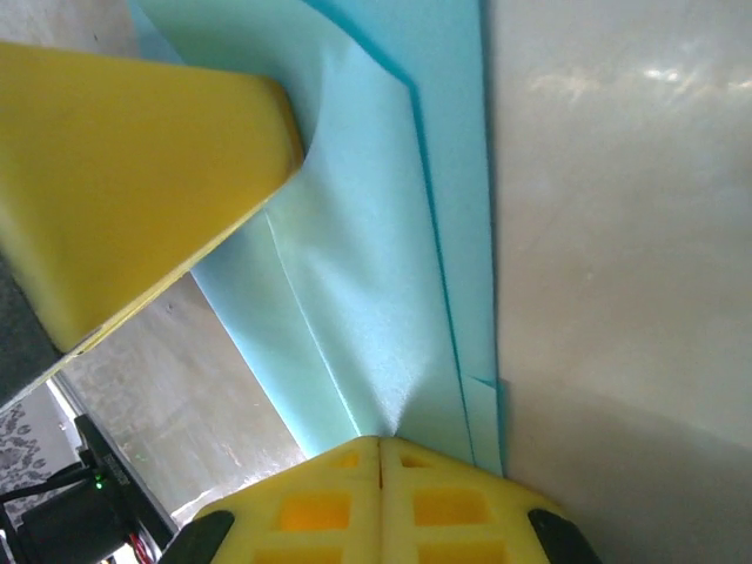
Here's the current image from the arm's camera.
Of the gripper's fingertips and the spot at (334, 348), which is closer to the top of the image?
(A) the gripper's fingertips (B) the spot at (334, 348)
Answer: B
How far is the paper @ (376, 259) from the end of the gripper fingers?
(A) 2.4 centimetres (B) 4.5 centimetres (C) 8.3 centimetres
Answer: B
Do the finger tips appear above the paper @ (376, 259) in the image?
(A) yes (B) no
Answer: B
